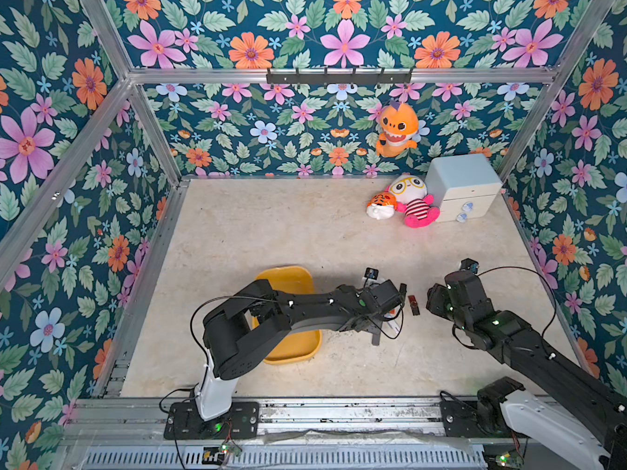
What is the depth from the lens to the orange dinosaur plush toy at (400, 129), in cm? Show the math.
Edges: (381, 129), (418, 129)
Actual size ≈ 10.5 cm
Size in pixels = 418 - 381 = 37 px
Focal length ≈ 340 px
Distance = focal length · actual size / size in pixels = 340 · 10.5 / 37 = 96.5 cm
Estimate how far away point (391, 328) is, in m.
0.881
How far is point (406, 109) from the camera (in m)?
0.985
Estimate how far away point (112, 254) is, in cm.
92.5
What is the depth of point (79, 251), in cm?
80.5
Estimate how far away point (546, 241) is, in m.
1.034
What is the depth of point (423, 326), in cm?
88.9
